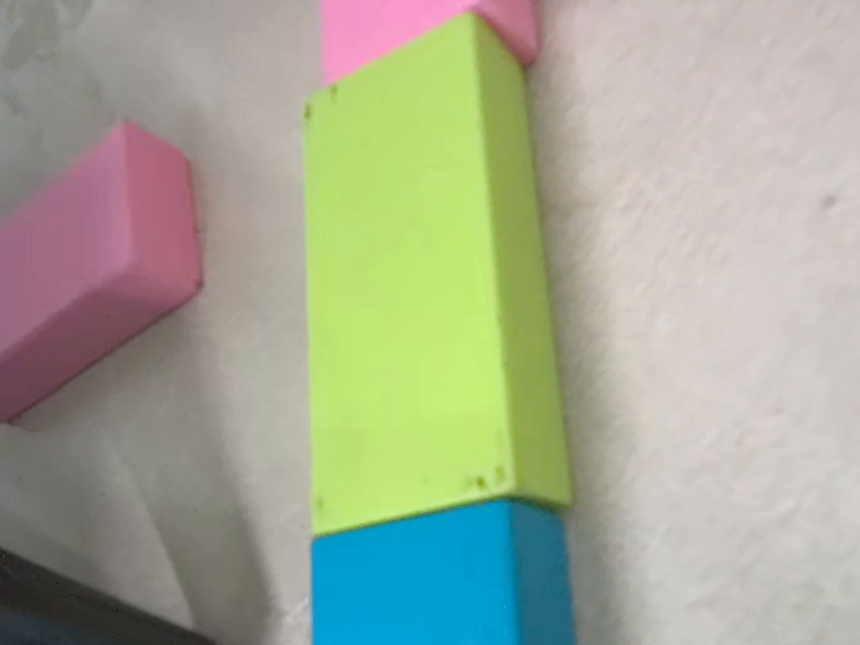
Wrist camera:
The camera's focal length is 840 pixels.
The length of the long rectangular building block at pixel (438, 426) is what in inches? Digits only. 2.3
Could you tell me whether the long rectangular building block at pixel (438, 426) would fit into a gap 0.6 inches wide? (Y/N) N
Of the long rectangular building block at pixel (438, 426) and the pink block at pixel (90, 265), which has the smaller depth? long rectangular building block
